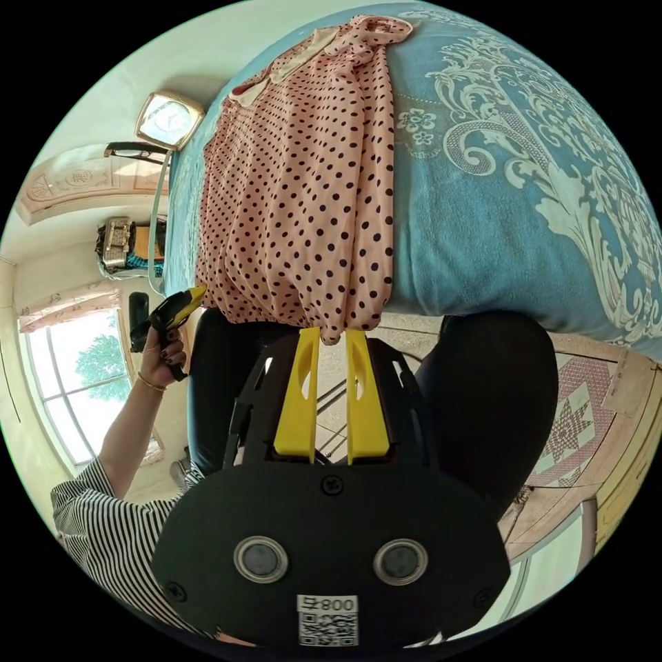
How far is point (363, 276) from where the picture was taken in millimetres? about 171 mm
In terms of distance from the camera, does point (429, 294) exceed point (294, 419)? yep
Depth estimate for point (382, 377), please. Use millimetres. about 86 mm
Given point (458, 268) and point (400, 260), return the one closer to the camera. point (458, 268)
please estimate depth for point (352, 241)
Use millimetres. about 164 mm
